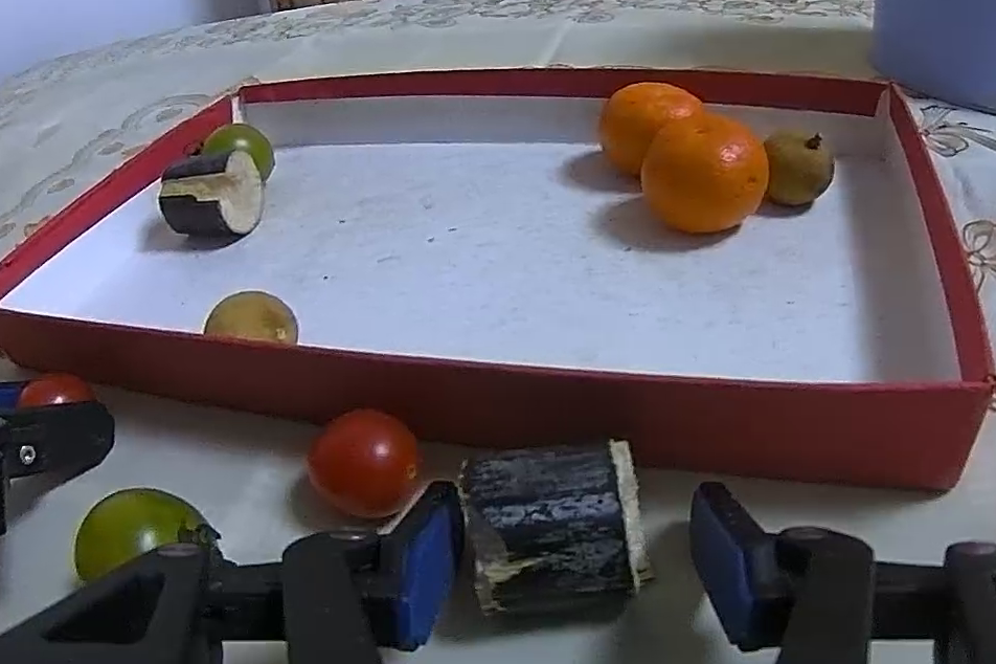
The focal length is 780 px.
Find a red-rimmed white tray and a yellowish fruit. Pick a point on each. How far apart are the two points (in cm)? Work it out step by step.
Red-rimmed white tray: pixel (475, 281), depth ~ 26.1 cm
Yellowish fruit: pixel (800, 157), depth ~ 26.9 cm
Gap in the image plane ~ 12.3 cm
Depth gap = 26.9 - 26.1 = 0.8 cm
Straight-line distance = sqrt(gap in the image plane**2 + depth gap**2) = sqrt(12.3**2 + 0.8**2) = 12.3 cm
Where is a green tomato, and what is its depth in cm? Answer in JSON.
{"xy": [132, 522], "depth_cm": 14.4}
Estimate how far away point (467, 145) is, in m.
0.354
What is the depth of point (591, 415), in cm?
17.5
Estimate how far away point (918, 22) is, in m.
0.380
